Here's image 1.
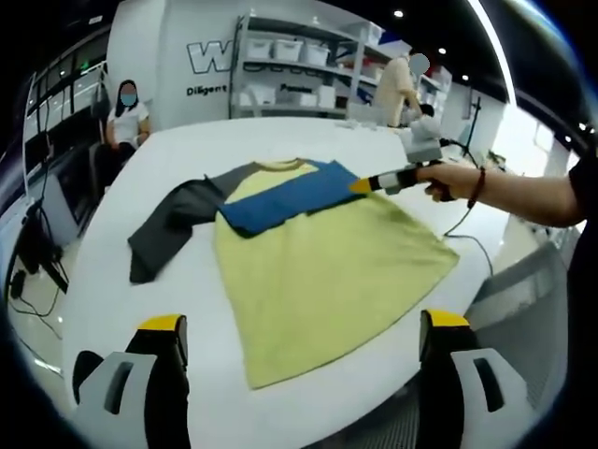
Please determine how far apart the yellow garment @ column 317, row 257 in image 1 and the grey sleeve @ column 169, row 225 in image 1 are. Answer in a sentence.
It's about 22.6 cm.
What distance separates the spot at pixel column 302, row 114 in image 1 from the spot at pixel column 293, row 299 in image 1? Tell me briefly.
Around 292.0 cm.
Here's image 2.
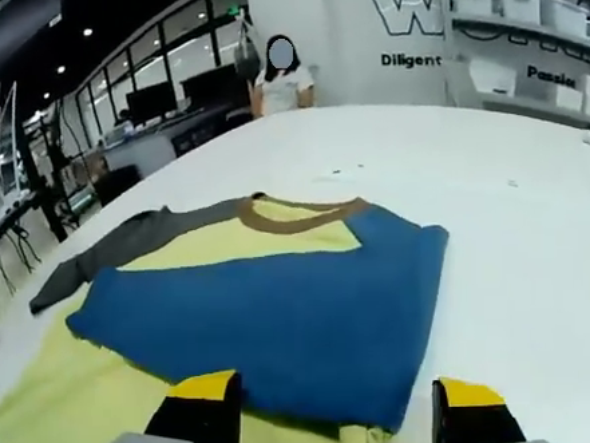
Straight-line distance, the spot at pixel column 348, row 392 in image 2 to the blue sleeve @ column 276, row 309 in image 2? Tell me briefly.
About 7.3 cm.
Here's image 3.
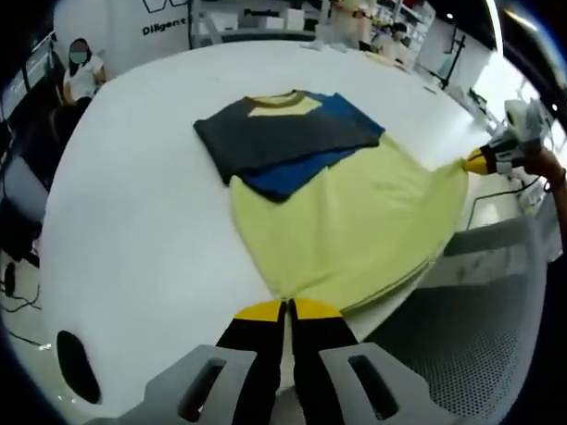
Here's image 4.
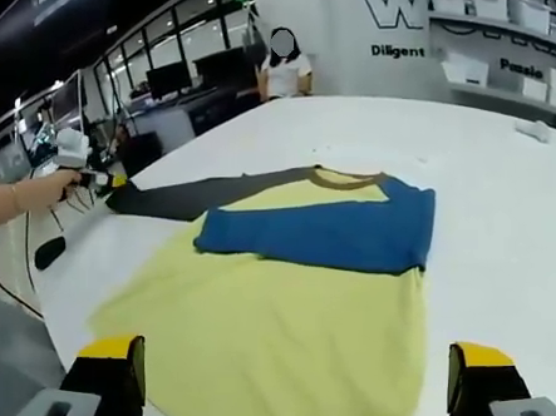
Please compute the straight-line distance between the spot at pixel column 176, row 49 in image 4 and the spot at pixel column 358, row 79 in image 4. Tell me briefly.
Around 320.8 cm, point to point.
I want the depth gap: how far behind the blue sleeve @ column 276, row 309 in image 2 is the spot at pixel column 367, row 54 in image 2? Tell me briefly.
Roughly 192.6 cm.
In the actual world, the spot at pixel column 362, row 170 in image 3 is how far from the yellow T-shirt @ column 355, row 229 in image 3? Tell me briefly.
10.4 cm or so.
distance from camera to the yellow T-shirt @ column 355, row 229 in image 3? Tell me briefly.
22.2 cm from the camera.
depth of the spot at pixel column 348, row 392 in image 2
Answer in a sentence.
The depth is 11.4 cm.
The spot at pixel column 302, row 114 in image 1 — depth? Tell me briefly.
259.2 cm, roughly.
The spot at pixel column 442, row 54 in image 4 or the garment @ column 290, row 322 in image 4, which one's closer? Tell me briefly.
Closer: the garment @ column 290, row 322 in image 4
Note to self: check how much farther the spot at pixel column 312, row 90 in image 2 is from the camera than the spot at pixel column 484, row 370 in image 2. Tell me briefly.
Approximately 174.5 cm.
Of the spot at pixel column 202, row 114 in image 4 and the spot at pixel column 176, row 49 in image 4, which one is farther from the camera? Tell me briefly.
The spot at pixel column 176, row 49 in image 4.
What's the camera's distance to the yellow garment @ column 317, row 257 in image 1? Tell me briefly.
25.3 cm, roughly.
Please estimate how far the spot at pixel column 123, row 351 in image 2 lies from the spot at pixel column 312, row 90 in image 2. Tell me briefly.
Approximately 198.5 cm.
